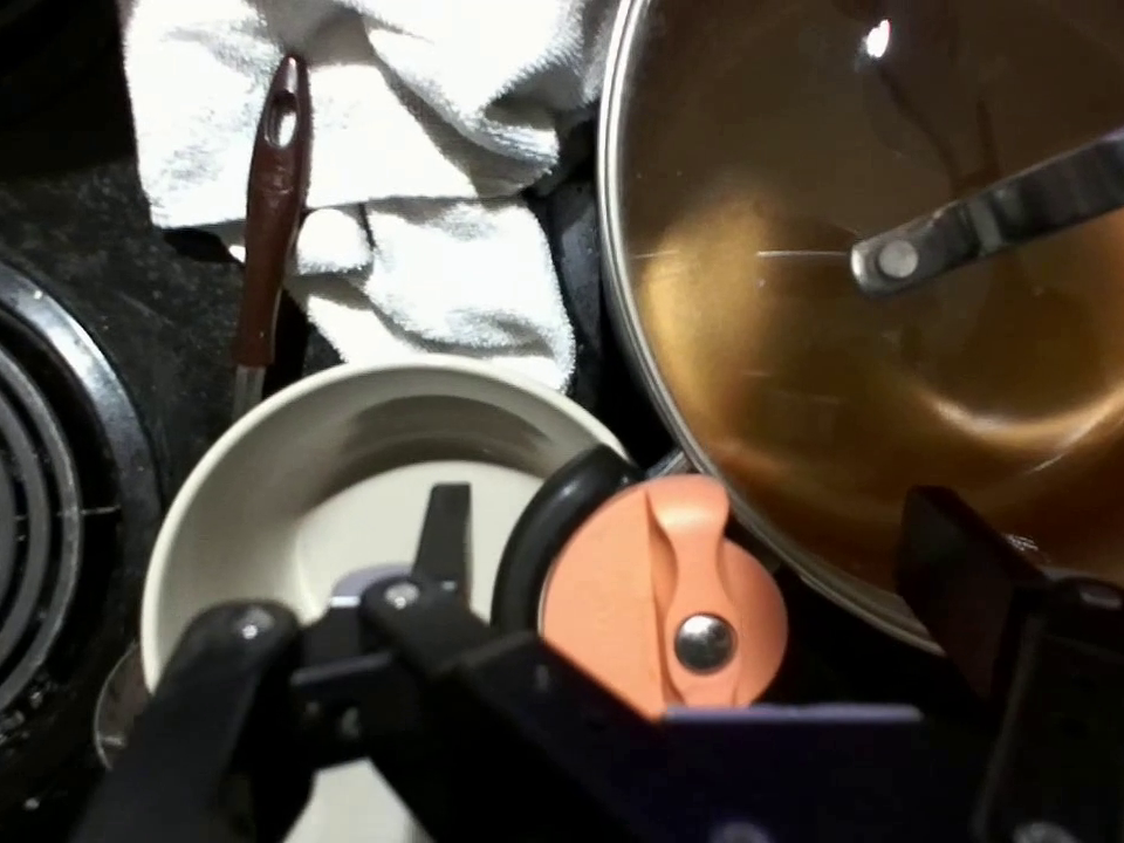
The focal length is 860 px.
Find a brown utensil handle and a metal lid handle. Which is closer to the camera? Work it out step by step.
Brown utensil handle: pixel (278, 211), depth ≈ 27.5 cm
Metal lid handle: pixel (1074, 187), depth ≈ 16.7 cm
Comparison: 16.7 < 27.5
Closer to the camera: metal lid handle
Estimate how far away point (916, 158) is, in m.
0.294
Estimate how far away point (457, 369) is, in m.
0.247
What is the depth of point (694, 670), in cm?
17.3
